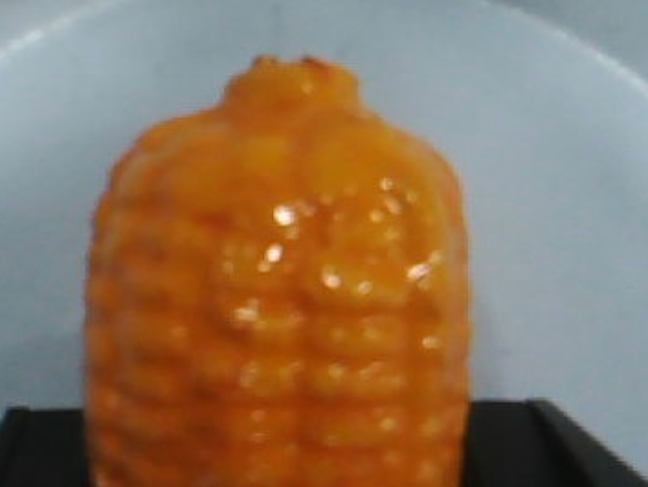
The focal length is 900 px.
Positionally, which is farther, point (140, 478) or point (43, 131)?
point (43, 131)

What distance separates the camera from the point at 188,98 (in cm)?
12.9

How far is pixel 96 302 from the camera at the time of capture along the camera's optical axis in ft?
0.304

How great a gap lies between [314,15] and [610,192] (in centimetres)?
5.0

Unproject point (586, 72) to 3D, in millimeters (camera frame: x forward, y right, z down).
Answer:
(133, 38, -25)

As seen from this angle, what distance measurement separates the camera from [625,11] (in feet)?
0.416

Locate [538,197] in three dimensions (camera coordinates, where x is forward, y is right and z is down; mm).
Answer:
(134, 31, -7)

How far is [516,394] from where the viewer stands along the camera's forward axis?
135 mm

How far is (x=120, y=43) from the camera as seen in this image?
128mm

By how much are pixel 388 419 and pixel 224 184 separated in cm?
2.8

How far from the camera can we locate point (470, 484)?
10.1 centimetres

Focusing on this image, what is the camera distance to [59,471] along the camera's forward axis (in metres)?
0.095

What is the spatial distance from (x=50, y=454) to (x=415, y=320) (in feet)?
0.139

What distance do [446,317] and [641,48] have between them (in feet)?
0.198

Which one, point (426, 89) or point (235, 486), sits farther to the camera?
point (426, 89)

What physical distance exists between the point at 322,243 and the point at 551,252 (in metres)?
0.058

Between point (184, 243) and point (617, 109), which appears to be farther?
point (617, 109)

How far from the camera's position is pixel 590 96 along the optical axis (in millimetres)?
133

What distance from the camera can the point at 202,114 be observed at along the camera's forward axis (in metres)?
0.097

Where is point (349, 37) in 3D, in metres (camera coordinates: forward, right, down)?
(0.130, 0.004, -0.030)

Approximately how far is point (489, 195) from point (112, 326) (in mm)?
64
